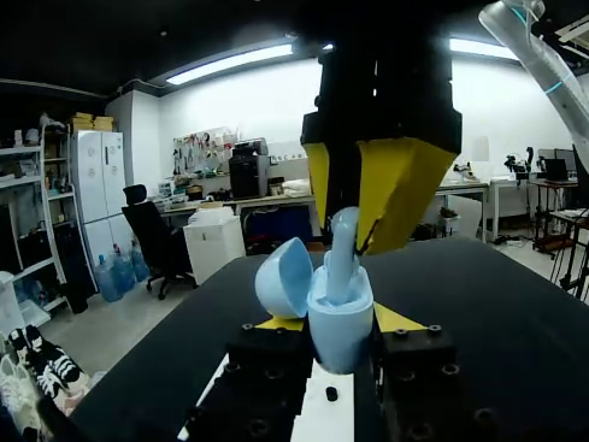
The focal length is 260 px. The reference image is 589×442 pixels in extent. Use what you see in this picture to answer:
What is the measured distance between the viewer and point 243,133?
3.165m

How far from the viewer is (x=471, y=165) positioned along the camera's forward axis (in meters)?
2.083

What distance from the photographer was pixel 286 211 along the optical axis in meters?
2.801

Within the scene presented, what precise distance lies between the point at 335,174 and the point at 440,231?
10.034ft

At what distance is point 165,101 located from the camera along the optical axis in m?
3.419

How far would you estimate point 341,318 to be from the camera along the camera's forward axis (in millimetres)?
81

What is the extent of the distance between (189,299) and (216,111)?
3336 mm

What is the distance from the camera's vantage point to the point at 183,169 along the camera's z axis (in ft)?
11.323

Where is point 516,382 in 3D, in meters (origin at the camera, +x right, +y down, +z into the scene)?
(0.208, 0.172, 0.141)

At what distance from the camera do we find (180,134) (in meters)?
3.412

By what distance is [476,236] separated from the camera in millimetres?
2234

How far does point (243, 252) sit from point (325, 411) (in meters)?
2.396

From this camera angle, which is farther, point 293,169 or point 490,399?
point 293,169

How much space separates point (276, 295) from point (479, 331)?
0.304m

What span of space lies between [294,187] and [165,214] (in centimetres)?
177.7

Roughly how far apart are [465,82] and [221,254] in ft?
11.532

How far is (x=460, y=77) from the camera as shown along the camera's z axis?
7.833 ft

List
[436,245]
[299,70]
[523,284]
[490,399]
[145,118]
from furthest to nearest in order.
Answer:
1. [145,118]
2. [299,70]
3. [436,245]
4. [523,284]
5. [490,399]

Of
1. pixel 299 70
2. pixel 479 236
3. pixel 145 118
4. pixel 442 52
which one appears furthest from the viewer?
pixel 145 118

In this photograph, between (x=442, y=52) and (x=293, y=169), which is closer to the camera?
(x=442, y=52)

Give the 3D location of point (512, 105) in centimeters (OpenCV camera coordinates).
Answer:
(287.5, -159.2, 222.6)

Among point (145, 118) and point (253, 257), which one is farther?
point (145, 118)

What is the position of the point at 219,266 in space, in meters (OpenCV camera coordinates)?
(-0.692, 0.415, 2.240)
